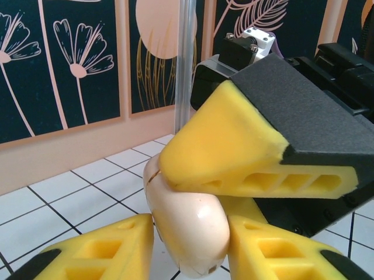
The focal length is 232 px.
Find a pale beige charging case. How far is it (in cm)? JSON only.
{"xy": [188, 225], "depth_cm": 7.1}
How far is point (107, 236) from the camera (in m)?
0.069
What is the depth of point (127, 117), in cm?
70.5
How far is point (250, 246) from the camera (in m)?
0.065
